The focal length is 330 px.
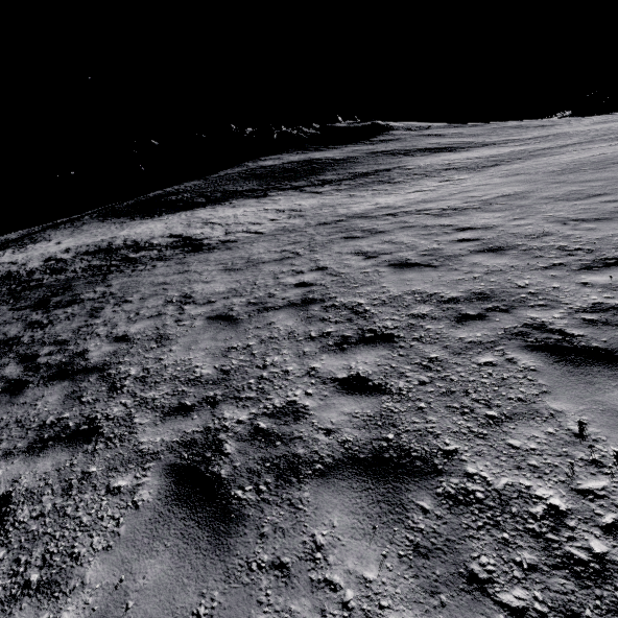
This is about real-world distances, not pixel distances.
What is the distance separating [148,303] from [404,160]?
35851 millimetres

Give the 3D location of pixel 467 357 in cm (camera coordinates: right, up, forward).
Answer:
(186, -57, 386)

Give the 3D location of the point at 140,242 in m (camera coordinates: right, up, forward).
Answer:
(-10.49, 4.12, 21.22)

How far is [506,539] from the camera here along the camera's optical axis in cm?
210

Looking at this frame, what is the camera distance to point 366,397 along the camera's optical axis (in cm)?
366

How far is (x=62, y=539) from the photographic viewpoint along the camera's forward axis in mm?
3008

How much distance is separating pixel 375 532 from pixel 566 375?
8.05ft

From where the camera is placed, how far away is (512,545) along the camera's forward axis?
2.06 meters

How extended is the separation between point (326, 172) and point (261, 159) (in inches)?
940

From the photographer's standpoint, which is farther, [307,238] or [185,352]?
[307,238]

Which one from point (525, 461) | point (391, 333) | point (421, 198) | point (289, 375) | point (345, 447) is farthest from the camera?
point (421, 198)

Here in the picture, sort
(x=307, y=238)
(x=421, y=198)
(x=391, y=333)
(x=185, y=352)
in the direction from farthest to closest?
1. (x=421, y=198)
2. (x=307, y=238)
3. (x=185, y=352)
4. (x=391, y=333)

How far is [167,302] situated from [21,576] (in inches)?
270

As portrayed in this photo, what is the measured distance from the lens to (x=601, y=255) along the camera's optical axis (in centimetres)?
550

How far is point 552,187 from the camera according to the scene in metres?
11.6

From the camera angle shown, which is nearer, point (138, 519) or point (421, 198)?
point (138, 519)

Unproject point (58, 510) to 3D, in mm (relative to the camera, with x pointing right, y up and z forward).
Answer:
(-2461, -1993, 3328)

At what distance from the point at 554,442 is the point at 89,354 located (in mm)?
7922

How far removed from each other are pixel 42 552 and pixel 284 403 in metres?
2.48

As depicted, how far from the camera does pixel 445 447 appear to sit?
2831 millimetres

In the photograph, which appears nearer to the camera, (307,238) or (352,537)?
(352,537)

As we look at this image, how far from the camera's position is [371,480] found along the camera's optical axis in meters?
2.73

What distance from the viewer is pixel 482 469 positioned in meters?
2.56
